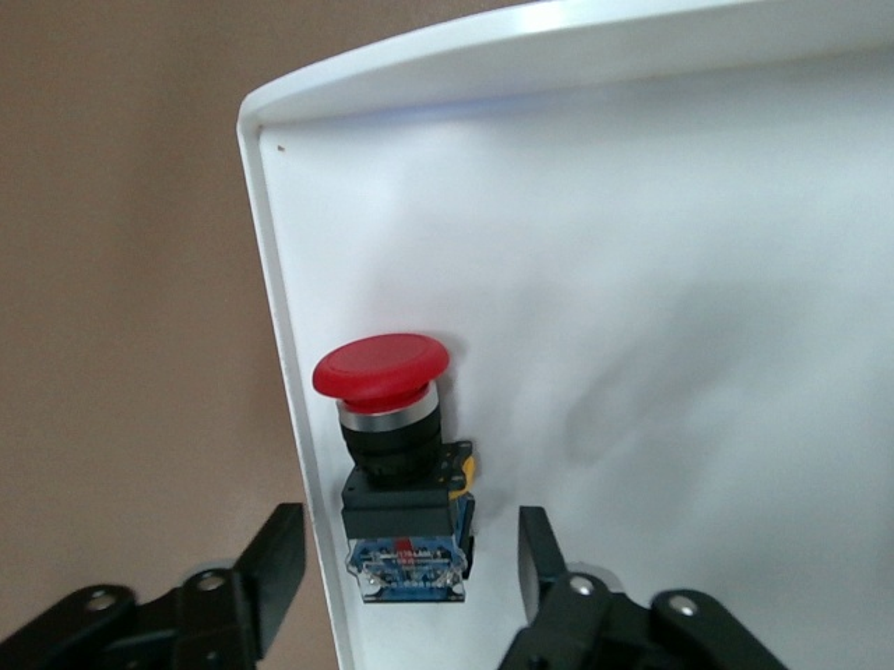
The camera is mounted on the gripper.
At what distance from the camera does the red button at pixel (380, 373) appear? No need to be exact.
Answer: Approx. 6 in
